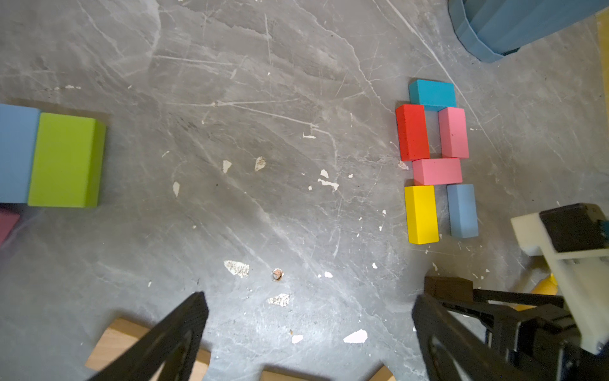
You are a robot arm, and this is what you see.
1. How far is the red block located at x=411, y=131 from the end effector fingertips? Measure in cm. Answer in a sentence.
The gap between the jaw tips and the red block located at x=411, y=131 is about 22.1 centimeters.
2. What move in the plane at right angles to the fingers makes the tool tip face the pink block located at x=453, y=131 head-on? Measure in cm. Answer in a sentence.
The lateral and vertical move bringing the gripper in line with the pink block located at x=453, y=131 is 18.4 centimeters to the right and 2.2 centimeters up.
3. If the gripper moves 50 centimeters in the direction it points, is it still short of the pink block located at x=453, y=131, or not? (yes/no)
No
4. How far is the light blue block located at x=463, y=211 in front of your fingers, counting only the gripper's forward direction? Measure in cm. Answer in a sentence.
Counting only the direction the gripper points, the light blue block located at x=463, y=211 is ahead of the jaw tips by 15.5 centimeters.
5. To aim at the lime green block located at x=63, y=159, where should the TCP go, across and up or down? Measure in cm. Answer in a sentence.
Depth aside, aligning with the lime green block located at x=63, y=159 needs a move of 16.6 centimeters to the left and 3.6 centimeters up.
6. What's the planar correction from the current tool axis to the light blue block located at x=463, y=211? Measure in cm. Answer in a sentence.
The in-plane displacement from the gripper axis to the light blue block located at x=463, y=211 amounts to 19.2 centimeters to the right and 5.7 centimeters down.
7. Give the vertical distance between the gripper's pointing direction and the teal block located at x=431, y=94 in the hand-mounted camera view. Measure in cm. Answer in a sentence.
According to the wrist camera, the teal block located at x=431, y=94 sits relative to the claw's center line at 6.2 centimeters up.
